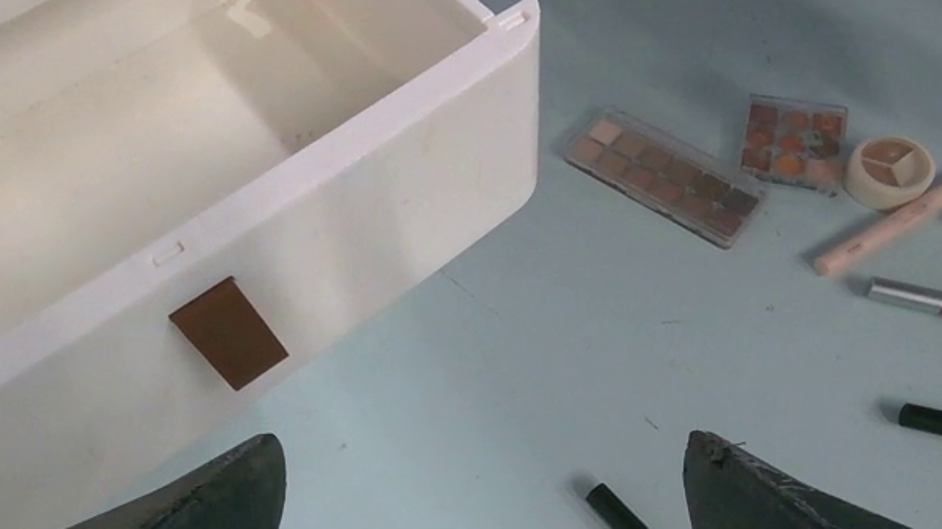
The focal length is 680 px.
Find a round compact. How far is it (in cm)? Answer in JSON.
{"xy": [890, 168], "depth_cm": 42.6}
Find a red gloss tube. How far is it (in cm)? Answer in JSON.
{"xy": [611, 509], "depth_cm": 35.2}
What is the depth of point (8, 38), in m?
0.263
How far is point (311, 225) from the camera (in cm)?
19.5
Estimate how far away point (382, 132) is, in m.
0.192
